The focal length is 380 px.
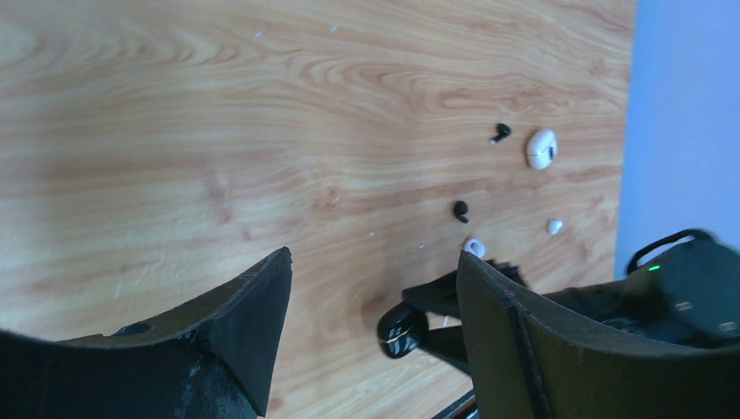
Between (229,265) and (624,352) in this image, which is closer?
(624,352)

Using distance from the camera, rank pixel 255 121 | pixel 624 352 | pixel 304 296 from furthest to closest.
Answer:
pixel 304 296 → pixel 255 121 → pixel 624 352

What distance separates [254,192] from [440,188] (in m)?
0.20

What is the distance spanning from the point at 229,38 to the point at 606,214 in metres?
0.72

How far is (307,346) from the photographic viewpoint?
0.32 meters

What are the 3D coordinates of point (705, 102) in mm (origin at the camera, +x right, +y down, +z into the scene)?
(589, -198, 668)

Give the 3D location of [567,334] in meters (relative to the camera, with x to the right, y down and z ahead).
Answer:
(0.037, 0.023, 0.072)

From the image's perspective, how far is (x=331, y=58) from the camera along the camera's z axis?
0.30 metres

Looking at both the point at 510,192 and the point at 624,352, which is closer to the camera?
the point at 624,352

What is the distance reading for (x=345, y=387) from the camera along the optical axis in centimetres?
34.8

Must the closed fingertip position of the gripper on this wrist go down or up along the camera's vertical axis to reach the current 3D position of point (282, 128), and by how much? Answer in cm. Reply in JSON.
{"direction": "up", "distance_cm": 8.0}

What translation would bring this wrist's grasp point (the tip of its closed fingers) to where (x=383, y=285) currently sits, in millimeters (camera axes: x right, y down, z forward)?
(8, 53, 214)

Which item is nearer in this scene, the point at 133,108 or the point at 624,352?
the point at 624,352

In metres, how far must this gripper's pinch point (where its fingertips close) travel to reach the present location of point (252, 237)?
0.15

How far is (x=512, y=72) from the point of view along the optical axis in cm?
46.2

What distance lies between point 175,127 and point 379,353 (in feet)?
0.88

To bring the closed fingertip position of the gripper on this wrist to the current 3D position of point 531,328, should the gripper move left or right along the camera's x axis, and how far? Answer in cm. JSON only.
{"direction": "right", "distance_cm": 3.4}

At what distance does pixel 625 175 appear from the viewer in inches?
30.43

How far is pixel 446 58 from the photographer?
1.256ft

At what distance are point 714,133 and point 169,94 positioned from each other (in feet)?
2.80

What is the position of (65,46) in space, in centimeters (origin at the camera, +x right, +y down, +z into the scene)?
(-16.3, -8.7, 19.5)

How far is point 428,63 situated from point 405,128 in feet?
0.23

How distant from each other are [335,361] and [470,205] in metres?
0.23

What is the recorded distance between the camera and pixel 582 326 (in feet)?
0.27

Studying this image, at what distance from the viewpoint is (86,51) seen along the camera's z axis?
20.1 cm

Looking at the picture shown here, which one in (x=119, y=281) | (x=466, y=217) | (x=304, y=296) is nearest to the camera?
(x=119, y=281)

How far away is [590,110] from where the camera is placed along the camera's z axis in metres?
0.62
